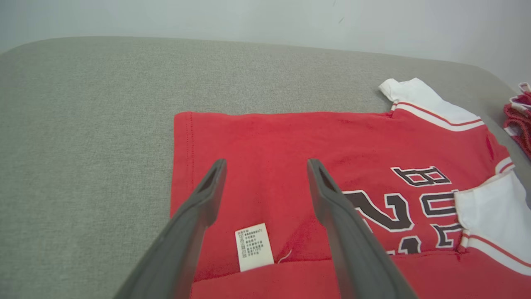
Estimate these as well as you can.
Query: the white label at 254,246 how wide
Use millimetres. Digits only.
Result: 25
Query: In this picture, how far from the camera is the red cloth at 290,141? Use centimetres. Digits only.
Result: 21.8
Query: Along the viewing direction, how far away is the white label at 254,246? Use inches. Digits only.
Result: 6.2
